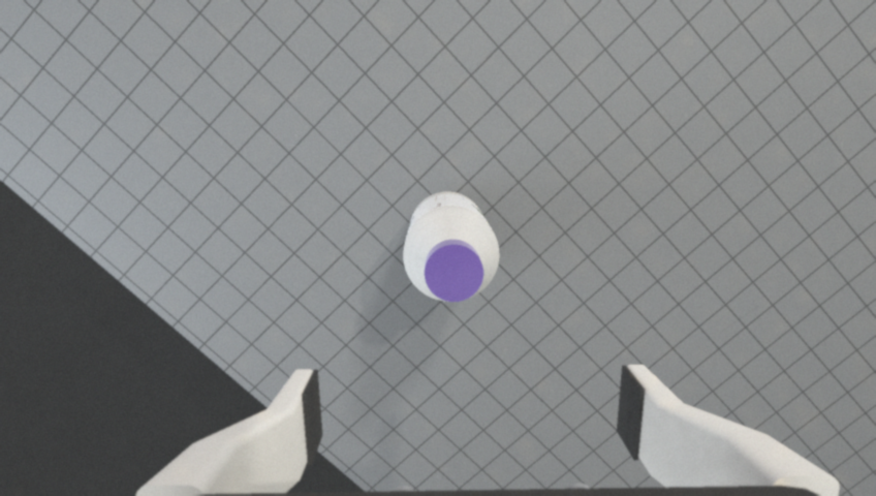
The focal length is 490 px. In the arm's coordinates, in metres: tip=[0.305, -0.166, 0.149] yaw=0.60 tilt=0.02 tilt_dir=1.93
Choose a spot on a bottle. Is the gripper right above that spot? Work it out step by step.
Bottle: pixel (449, 248)
Going straight down, the gripper lands at: (454, 292)
Gap right in the image ~ -0.003 m
Gap up in the image ~ 0.029 m
Image right, in the arm's axes = (cos(yaw), sin(yaw)) = (cos(0.60), sin(0.60)) = (0.825, 0.565)
Image up, in the arm's axes = (-sin(yaw), cos(yaw)) = (-0.565, 0.825)
Move = gap right * image right + gap up * image up = -0.003 * (0.825, 0.565) + 0.029 * (-0.565, 0.825) = (-0.019, 0.022) m
New position = tip + move = (0.305, -0.166) + (-0.019, 0.022) = (0.286, -0.144) m
Distance to move = sqrt((-0.019)**2 + 0.022**2) = 0.029 m
Lined up (within 0.02 m)? 0.029 >= 0.02, so no
